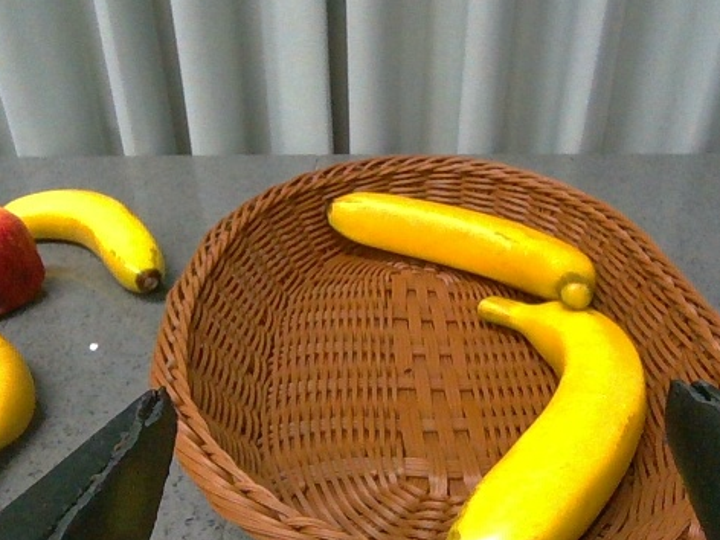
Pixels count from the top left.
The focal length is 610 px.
What depth would a depth sensor at the camera report for the point at column 562, row 197?
Answer:
The camera is 39.5 cm from the point at column 562, row 197.
Of the two, the point at column 327, row 363 and the point at column 218, row 64, which one is farther back?
Answer:
The point at column 218, row 64 is the farther one.
Camera distance of the point at column 194, row 276?
Answer:
That's 31.1 cm.
What distance separates the point at column 673, row 296 from the camera?
Answer:
It's about 29.8 cm away.
What is the distance between the camera and the point at column 449, row 52?
Answer:
About 62.4 cm from the camera.
Could you estimate how far the point at column 45, row 488 is from the camera?
Answer:
7.4 cm, roughly.
Now find how far the point at column 45, row 488 is from the point at column 194, row 276.
Answer:
Just about 24.3 cm.
